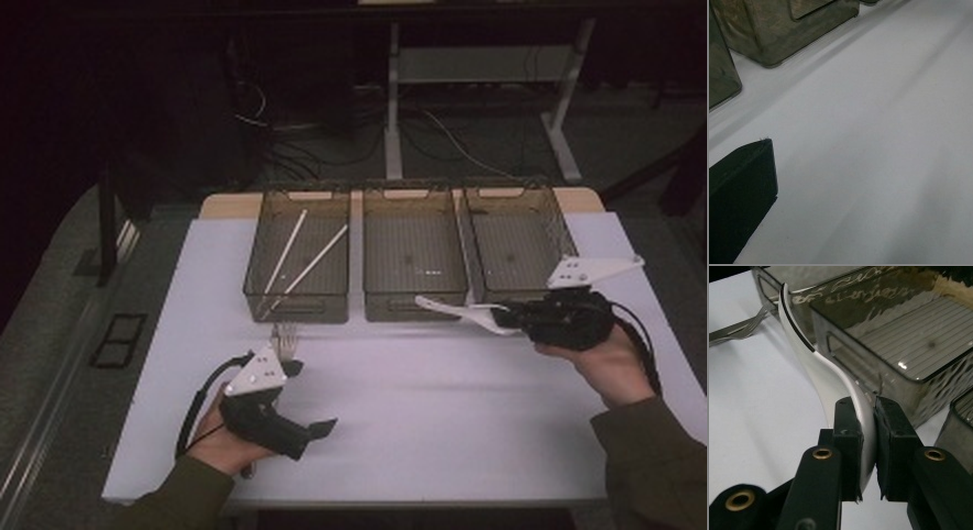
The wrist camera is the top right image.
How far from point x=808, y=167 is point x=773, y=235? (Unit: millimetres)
The distance is about 45 mm.
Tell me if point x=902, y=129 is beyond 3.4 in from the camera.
Yes
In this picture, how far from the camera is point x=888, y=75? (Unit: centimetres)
Point x=888, y=75 sits about 22.3 cm away.
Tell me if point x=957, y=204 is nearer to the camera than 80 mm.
No
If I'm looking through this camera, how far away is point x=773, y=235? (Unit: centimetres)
It's about 13.5 cm away.
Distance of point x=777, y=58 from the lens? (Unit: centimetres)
Close to 22.5 cm.
